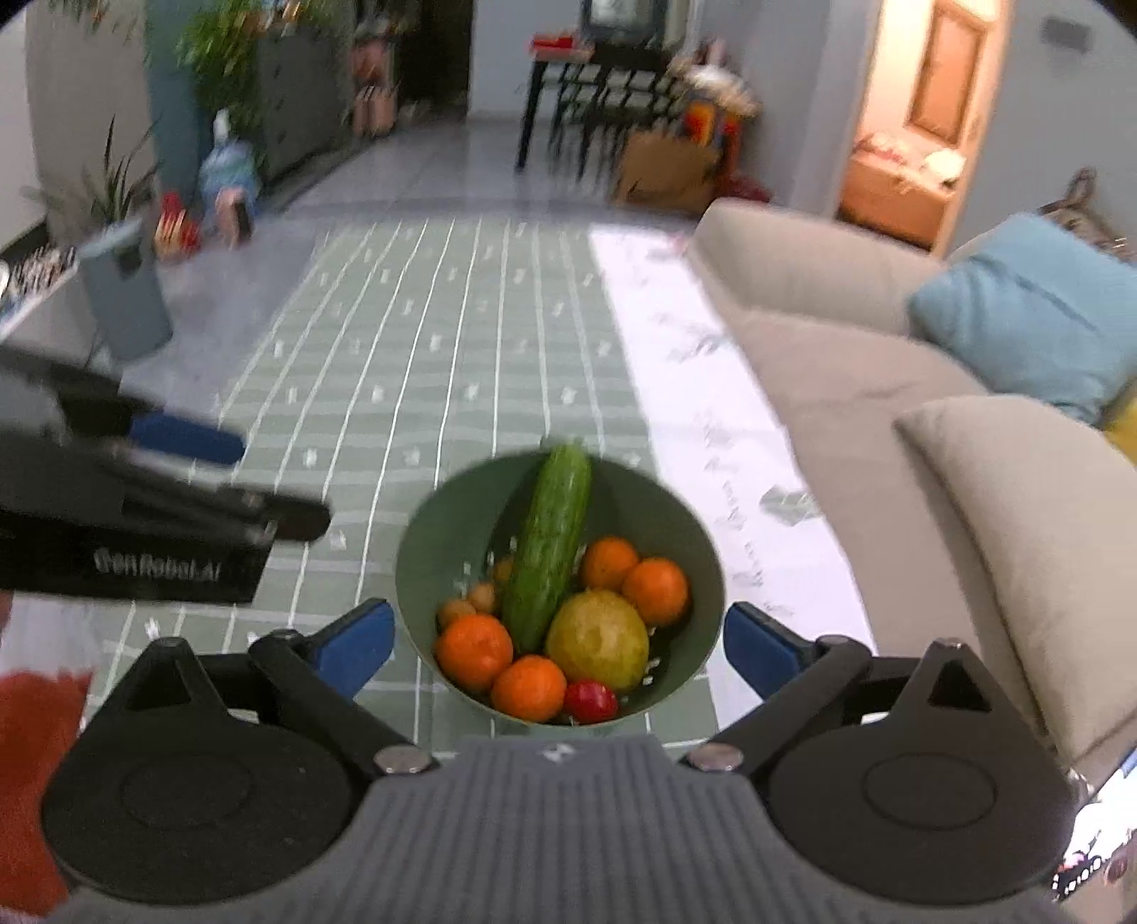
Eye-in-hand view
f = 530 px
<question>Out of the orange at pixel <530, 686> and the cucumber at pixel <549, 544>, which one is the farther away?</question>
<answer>cucumber</answer>
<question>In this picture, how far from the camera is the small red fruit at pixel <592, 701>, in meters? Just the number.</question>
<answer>0.272</answer>
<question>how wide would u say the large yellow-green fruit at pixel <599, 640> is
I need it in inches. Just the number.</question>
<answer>2.4</answer>
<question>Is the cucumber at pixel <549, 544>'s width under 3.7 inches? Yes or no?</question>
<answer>yes</answer>
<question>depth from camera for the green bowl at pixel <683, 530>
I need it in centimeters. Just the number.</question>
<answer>34.6</answer>
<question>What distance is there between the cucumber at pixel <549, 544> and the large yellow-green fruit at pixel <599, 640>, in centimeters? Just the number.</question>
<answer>7.1</answer>
